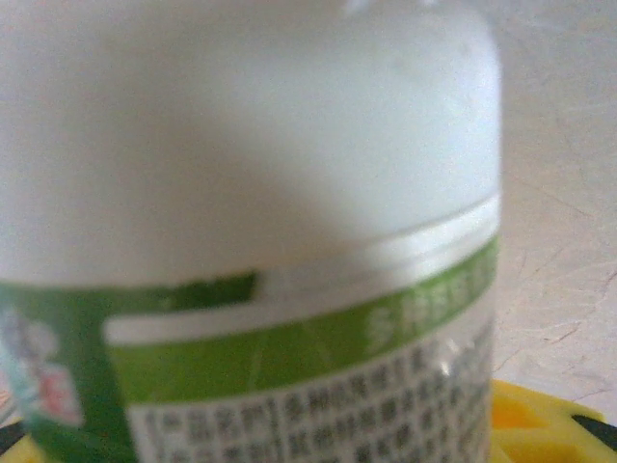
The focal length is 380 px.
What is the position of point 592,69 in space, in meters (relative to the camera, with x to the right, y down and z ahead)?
(0.053, -0.030, 0.069)

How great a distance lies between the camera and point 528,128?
80 mm

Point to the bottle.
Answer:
[251,193]

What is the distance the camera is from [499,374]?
136 mm

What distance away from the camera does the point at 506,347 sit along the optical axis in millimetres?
126

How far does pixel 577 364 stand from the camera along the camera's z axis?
0.117 meters

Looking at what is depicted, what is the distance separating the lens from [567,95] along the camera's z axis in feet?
0.240

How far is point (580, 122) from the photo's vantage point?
7.5 cm

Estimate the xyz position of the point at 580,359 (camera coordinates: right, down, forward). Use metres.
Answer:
(0.085, 0.039, 0.115)

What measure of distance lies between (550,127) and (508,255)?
0.038m

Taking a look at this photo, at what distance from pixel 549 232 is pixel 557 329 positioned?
0.122 ft

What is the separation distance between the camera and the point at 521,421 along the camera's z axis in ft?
0.202

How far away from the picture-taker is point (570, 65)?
0.070 metres

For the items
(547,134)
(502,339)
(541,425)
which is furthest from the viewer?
(502,339)

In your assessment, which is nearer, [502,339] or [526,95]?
[526,95]

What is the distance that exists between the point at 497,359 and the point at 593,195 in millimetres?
72

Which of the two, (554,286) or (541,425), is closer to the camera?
(541,425)
